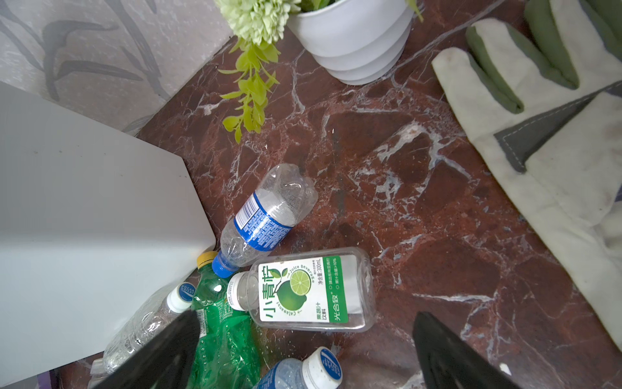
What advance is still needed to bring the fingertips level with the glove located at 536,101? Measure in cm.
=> Around 12.5 centimetres forward.
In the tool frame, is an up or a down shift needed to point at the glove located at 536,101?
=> In the end effector's frame, the vertical direction toward the glove located at 536,101 is up.
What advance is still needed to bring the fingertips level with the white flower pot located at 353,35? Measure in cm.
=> Around 15.4 centimetres forward.
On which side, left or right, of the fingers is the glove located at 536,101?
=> I'm going with right.
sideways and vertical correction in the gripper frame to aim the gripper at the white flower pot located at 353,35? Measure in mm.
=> Move 44 millimetres to the right and 117 millimetres up.
